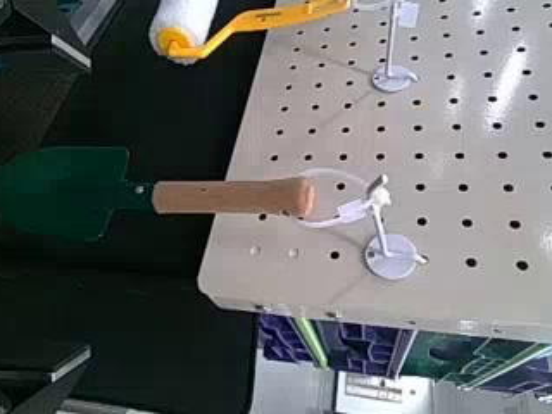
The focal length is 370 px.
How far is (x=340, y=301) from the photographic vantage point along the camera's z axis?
242 mm

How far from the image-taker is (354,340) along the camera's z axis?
0.453 meters

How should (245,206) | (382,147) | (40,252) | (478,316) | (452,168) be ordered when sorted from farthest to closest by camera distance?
(40,252) → (382,147) → (452,168) → (478,316) → (245,206)

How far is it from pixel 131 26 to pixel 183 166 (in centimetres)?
29.7

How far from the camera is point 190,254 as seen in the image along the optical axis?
0.302m

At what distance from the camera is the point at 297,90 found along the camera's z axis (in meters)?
0.357

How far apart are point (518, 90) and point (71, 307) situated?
409mm

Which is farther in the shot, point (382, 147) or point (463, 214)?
point (382, 147)

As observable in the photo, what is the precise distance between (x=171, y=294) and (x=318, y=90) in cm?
22.3

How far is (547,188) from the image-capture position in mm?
253

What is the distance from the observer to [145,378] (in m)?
0.273

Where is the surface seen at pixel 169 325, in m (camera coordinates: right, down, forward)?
(-0.082, 0.092, 0.288)

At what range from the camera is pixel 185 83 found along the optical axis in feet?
1.429

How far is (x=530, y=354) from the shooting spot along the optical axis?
320 millimetres

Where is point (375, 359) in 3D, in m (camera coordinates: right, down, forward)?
(0.120, 0.186, 0.452)

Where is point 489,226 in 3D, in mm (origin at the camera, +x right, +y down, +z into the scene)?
(141, 13, 247)

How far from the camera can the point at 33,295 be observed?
323 millimetres

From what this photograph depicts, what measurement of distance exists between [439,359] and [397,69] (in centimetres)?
32.3

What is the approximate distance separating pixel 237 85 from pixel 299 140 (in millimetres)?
136

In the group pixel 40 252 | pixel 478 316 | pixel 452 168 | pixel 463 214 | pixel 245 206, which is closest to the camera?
pixel 245 206

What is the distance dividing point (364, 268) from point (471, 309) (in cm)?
6.7

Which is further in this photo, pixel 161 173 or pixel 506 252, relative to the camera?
pixel 161 173

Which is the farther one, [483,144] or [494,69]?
[494,69]
